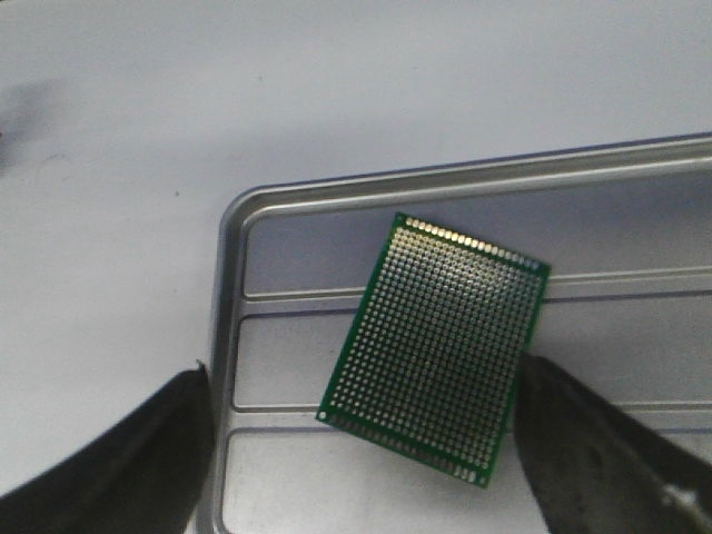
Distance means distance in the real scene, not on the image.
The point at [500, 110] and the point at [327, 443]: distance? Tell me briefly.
Approximately 6.1 inches.

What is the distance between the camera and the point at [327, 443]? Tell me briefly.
Roughly 8.1 inches.

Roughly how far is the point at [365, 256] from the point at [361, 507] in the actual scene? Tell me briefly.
3.7 inches or so.

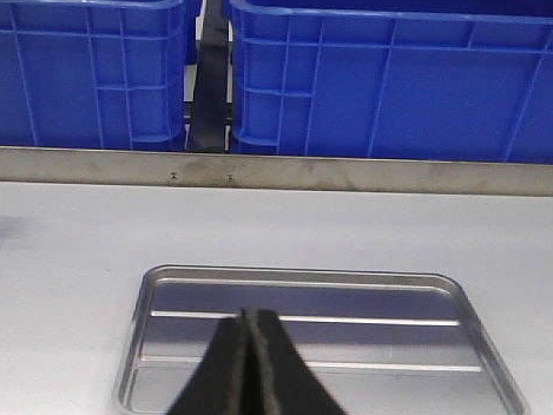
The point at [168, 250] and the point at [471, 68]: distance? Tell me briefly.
Approximately 12.6 inches.

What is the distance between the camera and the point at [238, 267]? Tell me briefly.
Roughly 18.4 inches.

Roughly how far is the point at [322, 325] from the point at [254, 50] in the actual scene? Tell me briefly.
10.1 inches or so.

